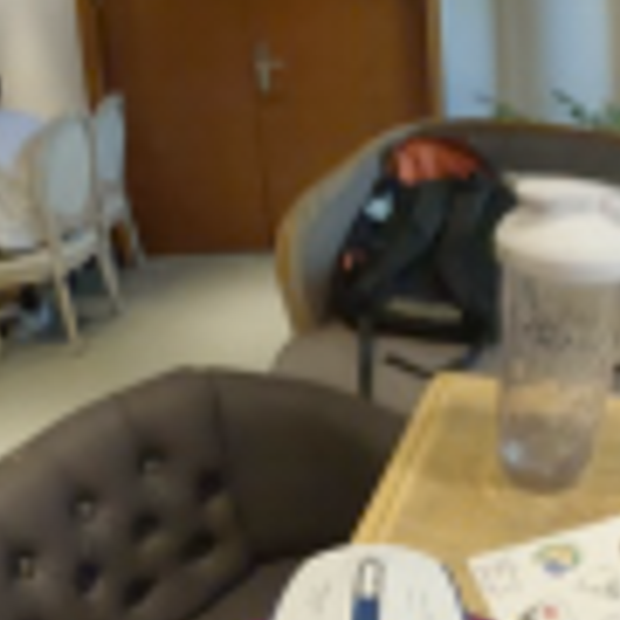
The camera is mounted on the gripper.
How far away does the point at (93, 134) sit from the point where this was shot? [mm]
2553 millimetres
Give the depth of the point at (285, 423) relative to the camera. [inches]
27.4 inches
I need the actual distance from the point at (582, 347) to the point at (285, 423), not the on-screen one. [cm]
41.5 centimetres
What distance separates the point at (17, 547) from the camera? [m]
0.523 metres
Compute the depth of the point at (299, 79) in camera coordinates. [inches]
117.0 inches
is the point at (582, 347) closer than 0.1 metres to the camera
nope
